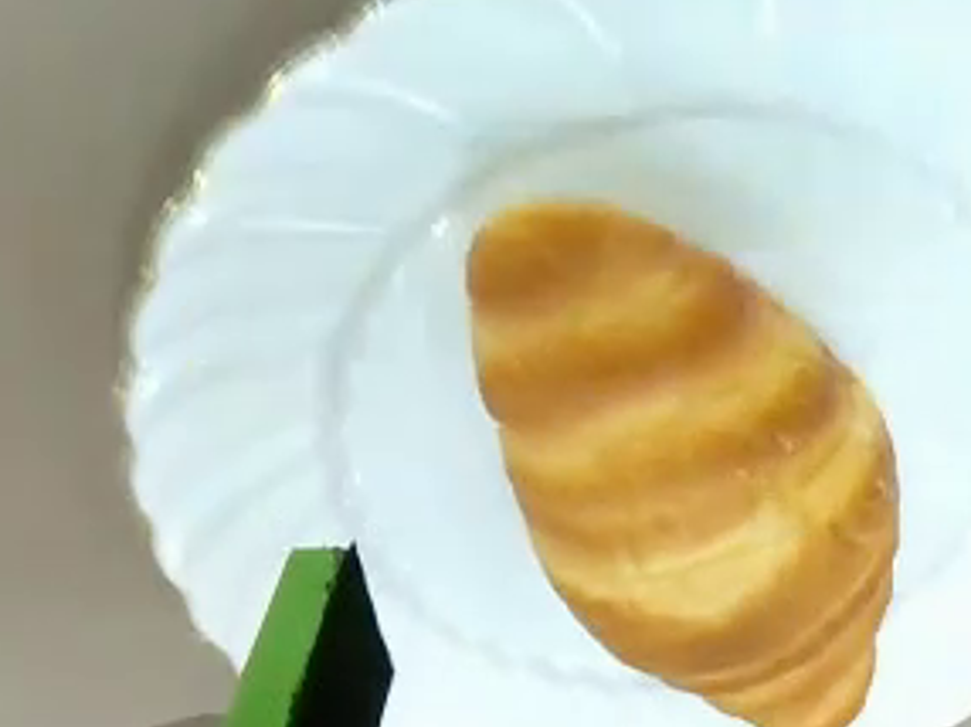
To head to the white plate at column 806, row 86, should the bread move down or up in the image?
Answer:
up
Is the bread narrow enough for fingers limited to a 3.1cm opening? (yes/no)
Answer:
no
